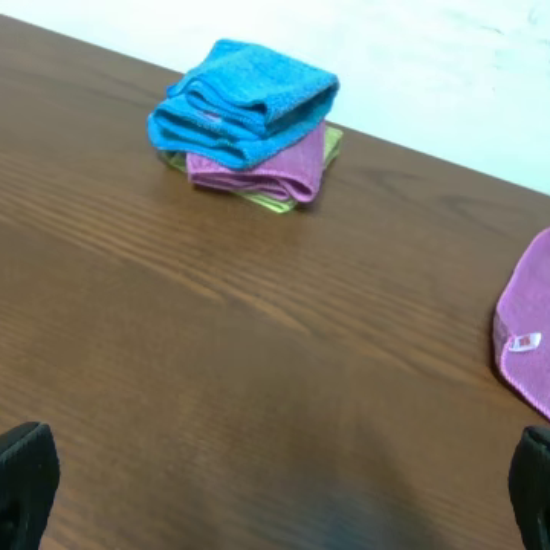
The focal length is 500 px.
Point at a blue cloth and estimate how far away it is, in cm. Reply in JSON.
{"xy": [251, 100], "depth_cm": 38.3}
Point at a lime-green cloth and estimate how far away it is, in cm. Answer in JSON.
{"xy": [173, 158], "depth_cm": 43.0}
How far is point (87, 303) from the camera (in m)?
0.31
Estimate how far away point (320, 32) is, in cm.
58.1
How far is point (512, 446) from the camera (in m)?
0.29
